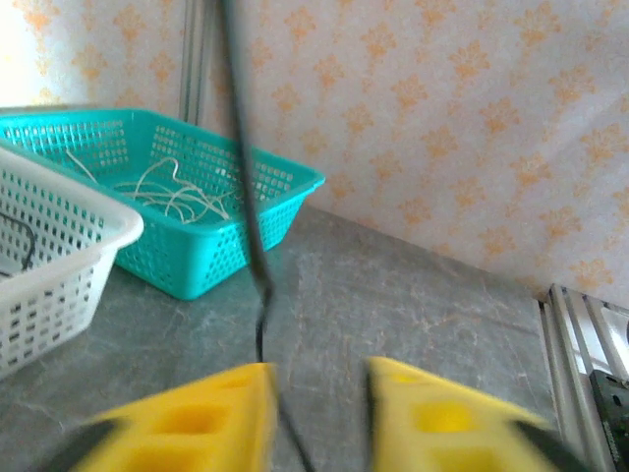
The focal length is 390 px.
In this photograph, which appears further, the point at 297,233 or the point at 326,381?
the point at 297,233

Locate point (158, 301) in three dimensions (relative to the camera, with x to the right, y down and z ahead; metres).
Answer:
(-0.150, 0.064, 0.382)

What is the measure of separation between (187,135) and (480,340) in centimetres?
49.0

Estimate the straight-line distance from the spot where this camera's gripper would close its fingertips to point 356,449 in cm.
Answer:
23.2

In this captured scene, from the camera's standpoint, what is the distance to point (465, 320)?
0.471 m

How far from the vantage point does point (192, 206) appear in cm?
56.9

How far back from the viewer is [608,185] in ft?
1.796

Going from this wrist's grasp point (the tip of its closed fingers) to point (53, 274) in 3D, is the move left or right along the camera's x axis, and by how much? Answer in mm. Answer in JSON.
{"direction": "left", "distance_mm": 154}

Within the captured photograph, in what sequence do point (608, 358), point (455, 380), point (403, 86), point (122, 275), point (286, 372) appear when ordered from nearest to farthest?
point (286, 372) → point (455, 380) → point (122, 275) → point (608, 358) → point (403, 86)

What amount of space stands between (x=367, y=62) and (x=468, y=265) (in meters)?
0.366

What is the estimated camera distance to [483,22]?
0.546 meters

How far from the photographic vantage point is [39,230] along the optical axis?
34.7 cm

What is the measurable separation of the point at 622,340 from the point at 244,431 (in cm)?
61.3

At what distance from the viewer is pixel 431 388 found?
0.242 ft

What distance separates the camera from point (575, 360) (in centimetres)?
44.8

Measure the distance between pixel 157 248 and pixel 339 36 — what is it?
18.81 inches

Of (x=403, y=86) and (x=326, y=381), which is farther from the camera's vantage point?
(x=403, y=86)

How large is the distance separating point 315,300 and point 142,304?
0.182m

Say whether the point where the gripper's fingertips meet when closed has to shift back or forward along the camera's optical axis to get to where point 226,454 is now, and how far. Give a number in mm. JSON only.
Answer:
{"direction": "back", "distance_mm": 34}

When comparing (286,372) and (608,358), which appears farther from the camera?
(608,358)

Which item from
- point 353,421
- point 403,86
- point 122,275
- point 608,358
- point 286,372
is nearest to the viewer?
point 353,421

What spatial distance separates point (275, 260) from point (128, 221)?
0.738ft

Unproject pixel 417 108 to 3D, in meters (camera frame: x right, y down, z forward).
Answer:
(0.173, -0.207, 0.620)

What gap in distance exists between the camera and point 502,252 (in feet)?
2.086

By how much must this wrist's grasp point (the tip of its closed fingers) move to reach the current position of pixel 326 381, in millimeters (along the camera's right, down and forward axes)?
(14, 92, 246)

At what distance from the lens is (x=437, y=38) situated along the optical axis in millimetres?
576

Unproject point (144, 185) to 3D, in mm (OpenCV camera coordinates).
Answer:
(-258, -81, 604)
